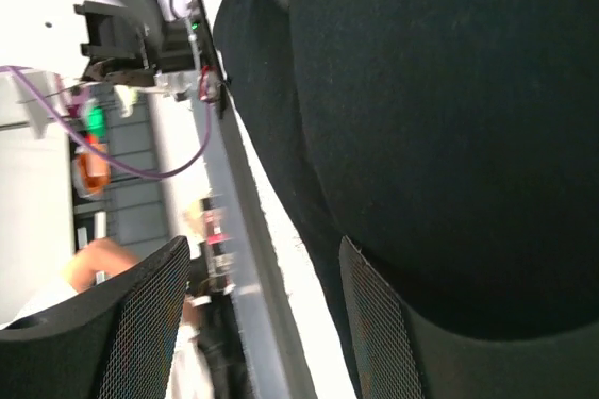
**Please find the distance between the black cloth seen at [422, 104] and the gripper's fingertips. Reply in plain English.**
approx 7.2 cm

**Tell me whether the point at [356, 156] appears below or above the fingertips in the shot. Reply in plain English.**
In the shot, the point at [356, 156] is above the fingertips.

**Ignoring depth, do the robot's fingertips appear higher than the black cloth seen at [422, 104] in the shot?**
no

